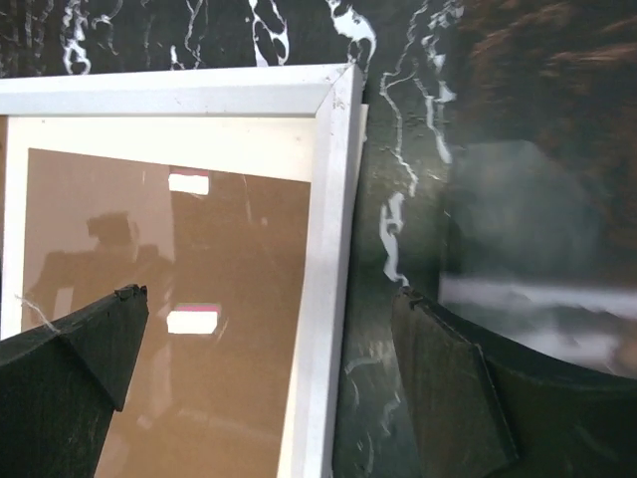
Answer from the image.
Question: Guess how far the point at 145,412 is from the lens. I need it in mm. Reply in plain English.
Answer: I'd estimate 329 mm.

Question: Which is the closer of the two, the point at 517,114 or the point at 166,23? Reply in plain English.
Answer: The point at 517,114 sits closer.

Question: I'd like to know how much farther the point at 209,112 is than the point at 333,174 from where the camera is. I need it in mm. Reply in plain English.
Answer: Approximately 40 mm.

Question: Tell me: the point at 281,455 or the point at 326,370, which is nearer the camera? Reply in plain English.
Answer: Looks like the point at 326,370.

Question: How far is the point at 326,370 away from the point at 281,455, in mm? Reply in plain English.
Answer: Straight line: 91 mm.

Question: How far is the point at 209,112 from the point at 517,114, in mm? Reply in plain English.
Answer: They're about 183 mm apart.

